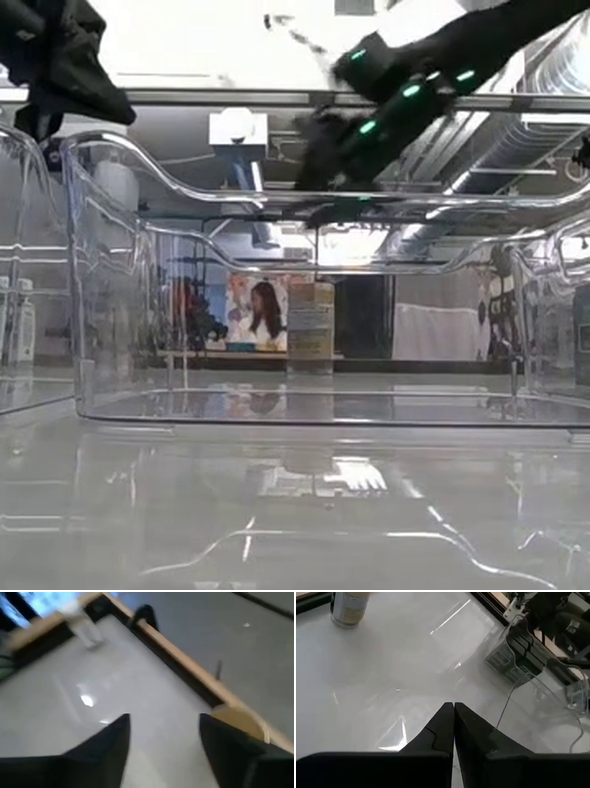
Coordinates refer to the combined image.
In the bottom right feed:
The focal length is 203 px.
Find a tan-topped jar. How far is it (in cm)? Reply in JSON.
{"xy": [353, 593], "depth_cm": 31.1}
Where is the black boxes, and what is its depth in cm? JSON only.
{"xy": [524, 654], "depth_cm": 47.3}
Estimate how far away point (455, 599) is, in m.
0.603
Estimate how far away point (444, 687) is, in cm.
42.4
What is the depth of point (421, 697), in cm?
38.7
